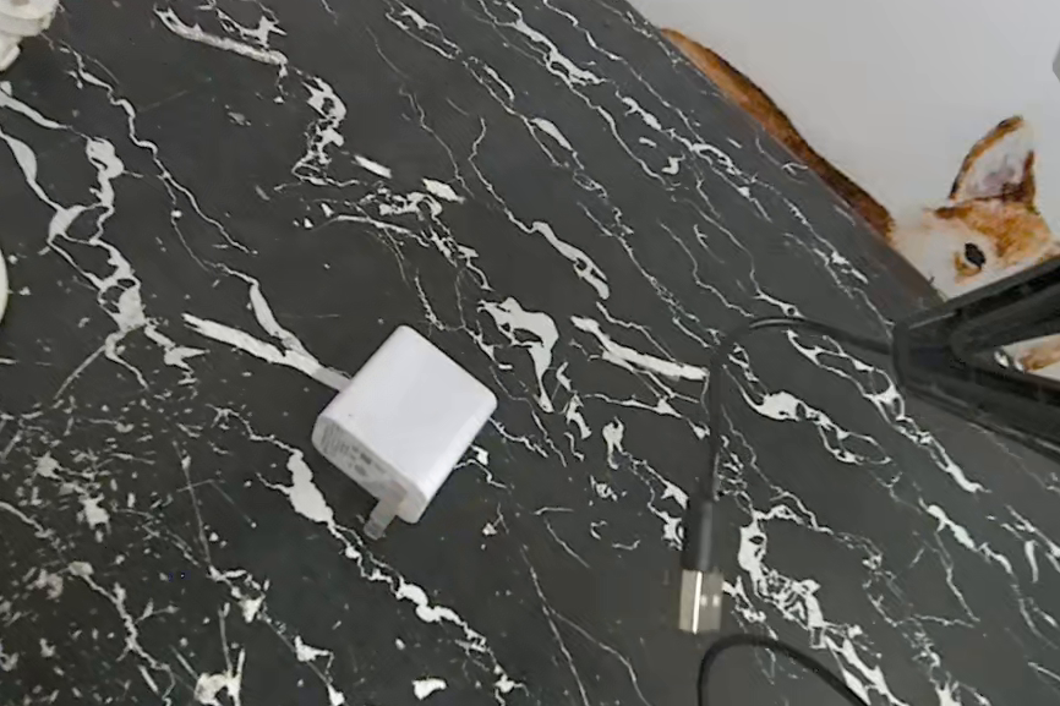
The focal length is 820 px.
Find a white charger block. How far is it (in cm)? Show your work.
Position in the image: (409, 414)
Edges: (358, 481), (452, 361)
Apparent span = √((452 - 358)² + (481 - 361)²) = 152 px
Physical span ≈ 5.5 cm
Distance from the camera = focal length · physical span / apparent span = 820 · 5.5 / 152 = 29.7 cm
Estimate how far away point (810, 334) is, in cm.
46.0
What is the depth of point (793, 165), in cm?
53.8
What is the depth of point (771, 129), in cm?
59.4
